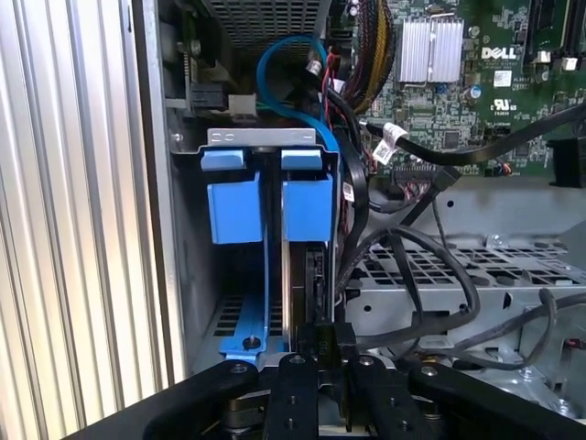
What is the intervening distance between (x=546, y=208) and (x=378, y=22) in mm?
228

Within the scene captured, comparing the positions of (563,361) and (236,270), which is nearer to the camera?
(563,361)

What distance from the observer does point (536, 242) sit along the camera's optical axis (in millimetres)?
315

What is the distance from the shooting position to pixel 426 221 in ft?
1.001

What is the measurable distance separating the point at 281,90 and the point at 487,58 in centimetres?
16.4

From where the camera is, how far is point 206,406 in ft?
0.309

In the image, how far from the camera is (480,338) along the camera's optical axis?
0.725ft

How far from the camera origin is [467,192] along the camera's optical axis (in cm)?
30.4

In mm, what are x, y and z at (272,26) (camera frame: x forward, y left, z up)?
(172, 10, 94)

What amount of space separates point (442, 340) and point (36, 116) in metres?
0.344

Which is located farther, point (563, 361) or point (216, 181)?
point (563, 361)

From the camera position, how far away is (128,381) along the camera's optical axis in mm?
340

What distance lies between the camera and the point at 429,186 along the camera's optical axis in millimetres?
281

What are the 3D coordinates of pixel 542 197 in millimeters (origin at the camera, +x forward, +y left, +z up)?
(305, -212, 22)

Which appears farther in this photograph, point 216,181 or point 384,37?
point 384,37

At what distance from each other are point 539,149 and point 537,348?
0.178m

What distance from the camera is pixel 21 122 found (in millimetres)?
286
